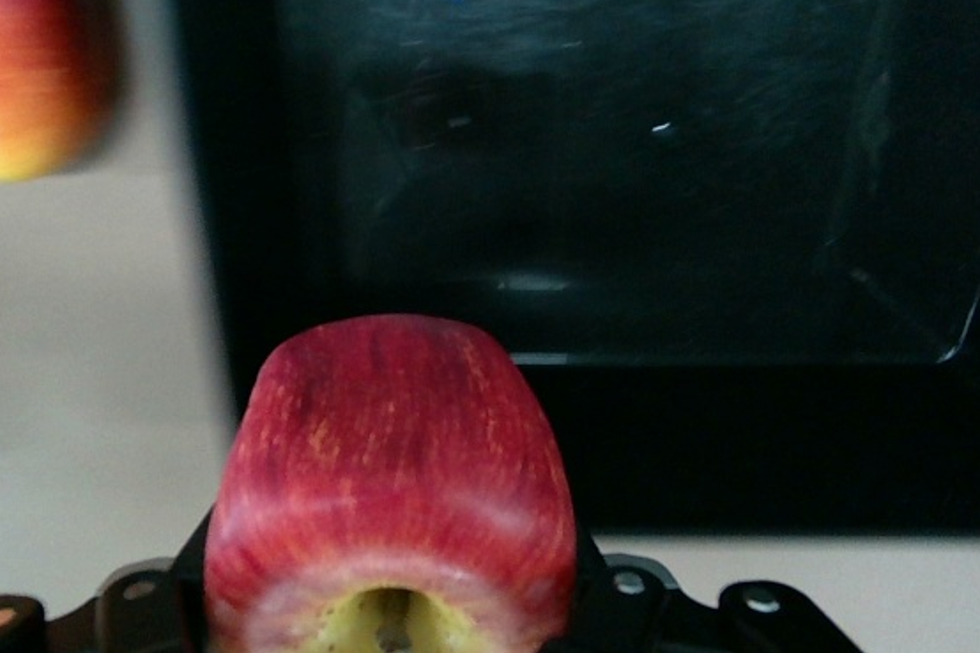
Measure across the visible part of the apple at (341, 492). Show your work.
True span ≈ 5.8 cm
Edge pixels: (218, 492), (568, 492)
Span in the image = 568 - 218 = 350 px
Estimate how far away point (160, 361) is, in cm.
33.3
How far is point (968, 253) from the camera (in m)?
0.294
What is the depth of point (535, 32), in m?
0.262
